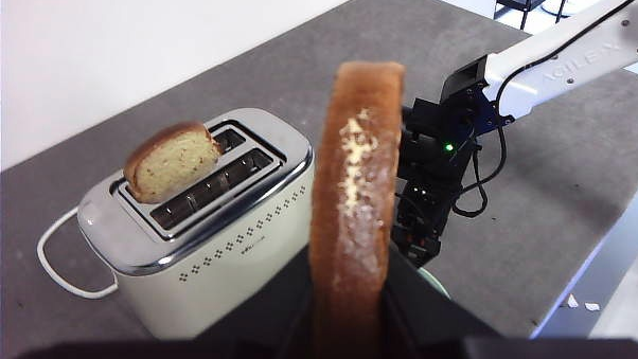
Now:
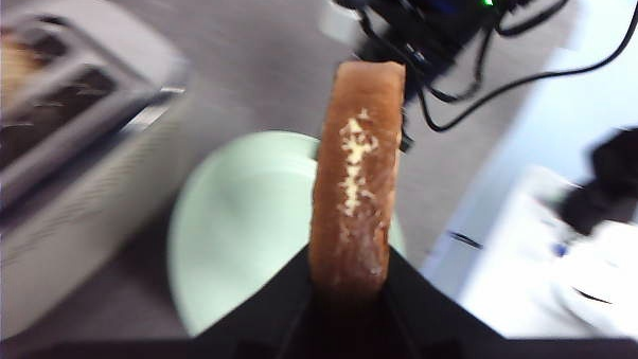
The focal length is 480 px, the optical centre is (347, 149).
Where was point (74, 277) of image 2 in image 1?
[226, 313]
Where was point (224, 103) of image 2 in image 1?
hidden
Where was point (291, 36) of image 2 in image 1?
hidden
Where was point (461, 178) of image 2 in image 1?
[564, 258]
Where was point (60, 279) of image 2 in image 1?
[216, 309]
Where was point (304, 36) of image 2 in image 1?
hidden
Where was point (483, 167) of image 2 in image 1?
[589, 249]
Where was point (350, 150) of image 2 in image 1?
moved
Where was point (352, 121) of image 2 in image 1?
moved
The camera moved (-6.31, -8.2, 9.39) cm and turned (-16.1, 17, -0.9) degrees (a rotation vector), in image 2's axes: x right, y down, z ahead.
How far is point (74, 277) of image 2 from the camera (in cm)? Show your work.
Match in image 1: (226, 313)
Lens distortion: small
With the camera's turn undone = (226, 313) rotated by (16.1, -17, 0.9) degrees = (67, 179)
Disparity in y = 179 - 277 = -98 px
Pixels from centre = 179 - 149 = 30 px
Depth = (focal length * move down - pixels from centre * move ahead) / disparity = (480 * (-8.2) - 30 * 9.39) / (-98) = (-3936 - 281.7) / (-98) = -4217.7 / (-98) = 43.0 cm
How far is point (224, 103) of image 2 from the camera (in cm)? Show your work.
Match in image 1: hidden, so can't triangulate
Depth by eye ≈ 60.0 cm
